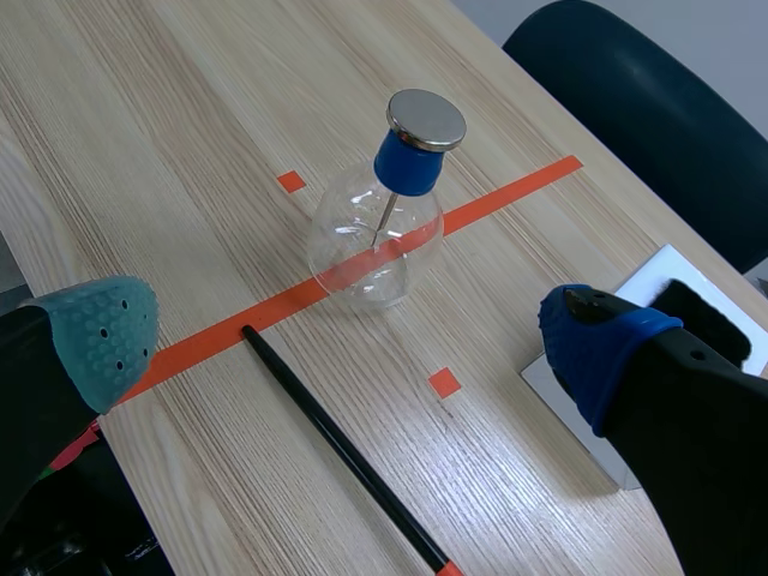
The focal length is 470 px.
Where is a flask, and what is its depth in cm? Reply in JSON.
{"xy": [377, 222], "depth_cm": 30.0}
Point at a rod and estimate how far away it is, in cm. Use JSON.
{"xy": [283, 375], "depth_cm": 31.6}
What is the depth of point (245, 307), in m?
0.341
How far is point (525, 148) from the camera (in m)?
0.533
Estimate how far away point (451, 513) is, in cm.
30.9
